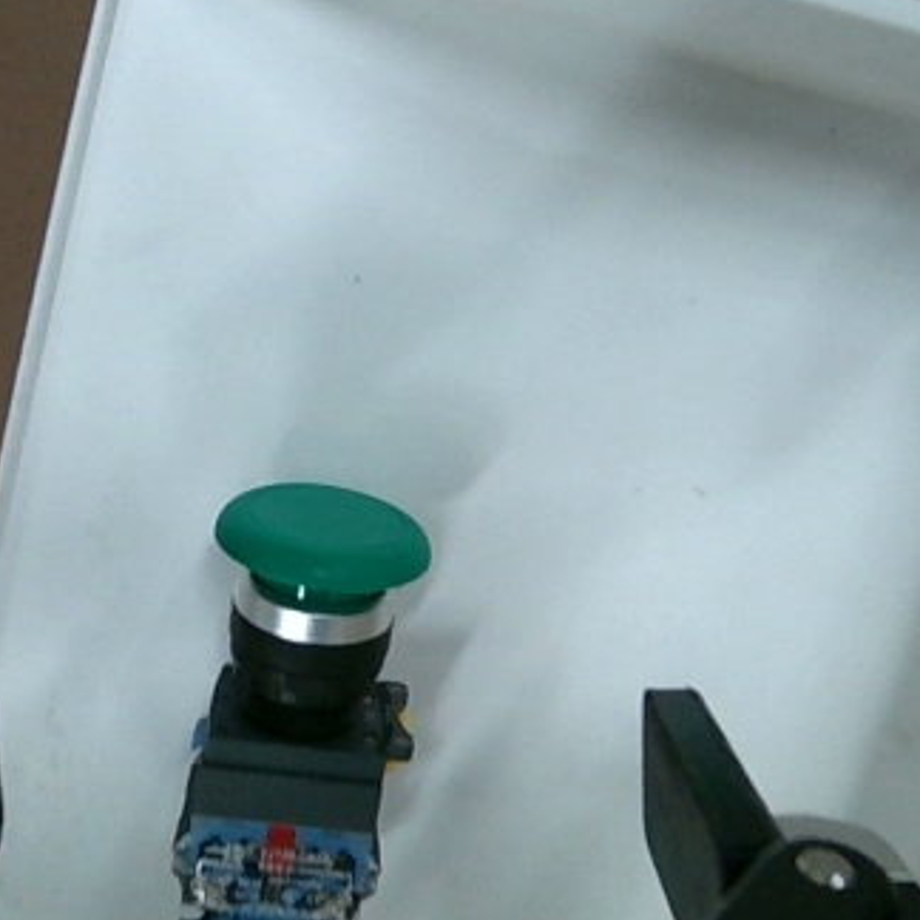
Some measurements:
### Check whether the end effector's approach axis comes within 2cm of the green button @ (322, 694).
yes

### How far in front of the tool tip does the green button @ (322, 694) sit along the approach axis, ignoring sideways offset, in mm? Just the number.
24

